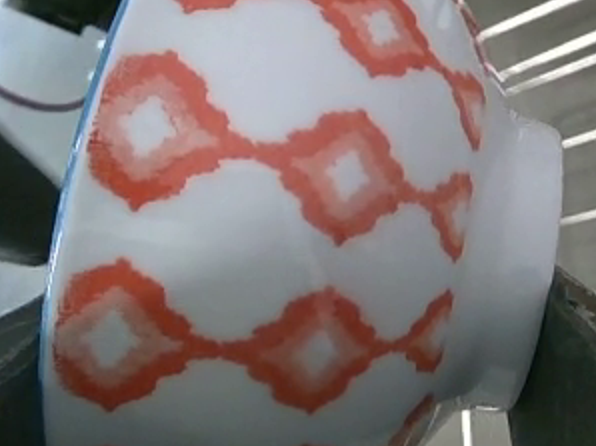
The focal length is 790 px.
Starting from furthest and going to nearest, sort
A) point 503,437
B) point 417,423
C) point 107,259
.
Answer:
point 503,437
point 417,423
point 107,259

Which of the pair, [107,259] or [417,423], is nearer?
[107,259]

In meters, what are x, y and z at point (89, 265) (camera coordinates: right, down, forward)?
(-0.022, 0.004, 0.086)

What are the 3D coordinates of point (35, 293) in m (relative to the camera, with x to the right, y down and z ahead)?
(-0.217, 0.057, 0.667)

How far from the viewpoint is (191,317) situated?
3.46 inches

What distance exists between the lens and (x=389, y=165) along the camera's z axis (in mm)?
92

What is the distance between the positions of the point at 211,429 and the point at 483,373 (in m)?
0.042

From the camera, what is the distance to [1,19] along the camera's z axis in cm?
91.7

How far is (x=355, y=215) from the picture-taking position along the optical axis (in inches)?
3.54

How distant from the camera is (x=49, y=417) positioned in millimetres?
93

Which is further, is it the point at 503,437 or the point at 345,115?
the point at 503,437

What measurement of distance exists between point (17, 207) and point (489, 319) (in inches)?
3.00

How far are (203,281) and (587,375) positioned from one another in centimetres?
4.5

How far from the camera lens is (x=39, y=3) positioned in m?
0.505

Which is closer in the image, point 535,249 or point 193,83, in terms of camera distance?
point 193,83

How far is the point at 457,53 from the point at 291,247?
0.038 meters

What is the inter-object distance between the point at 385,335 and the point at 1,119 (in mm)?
807

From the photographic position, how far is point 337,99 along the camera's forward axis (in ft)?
0.297

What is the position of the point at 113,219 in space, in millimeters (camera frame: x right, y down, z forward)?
(-20, -1, 86)

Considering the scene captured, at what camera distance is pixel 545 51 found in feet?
1.133

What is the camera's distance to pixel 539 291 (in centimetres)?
11.0

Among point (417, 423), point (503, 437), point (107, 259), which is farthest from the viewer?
point (503, 437)

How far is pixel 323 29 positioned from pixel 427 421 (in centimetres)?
5.5
